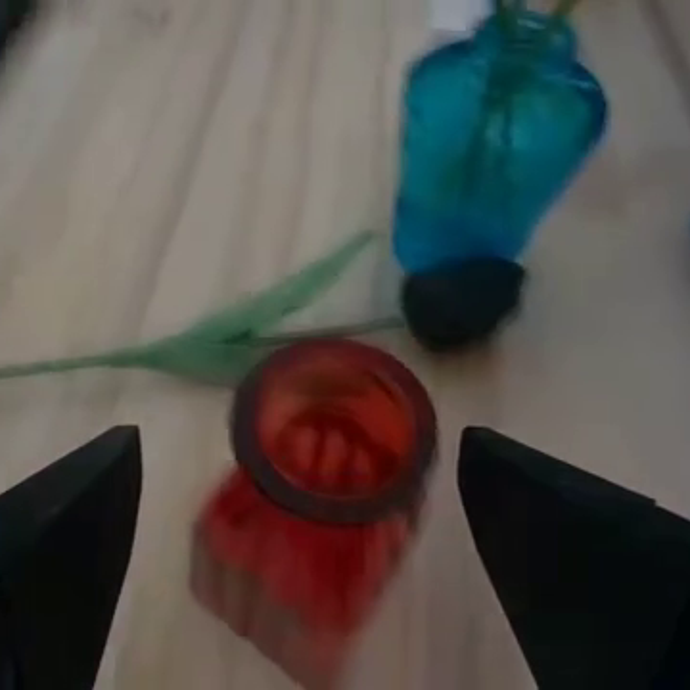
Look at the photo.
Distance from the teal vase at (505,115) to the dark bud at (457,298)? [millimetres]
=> around 64 millimetres
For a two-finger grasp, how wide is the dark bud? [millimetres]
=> around 44 millimetres
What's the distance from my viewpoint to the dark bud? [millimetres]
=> around 230 millimetres
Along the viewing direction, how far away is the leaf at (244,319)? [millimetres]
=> around 237 millimetres
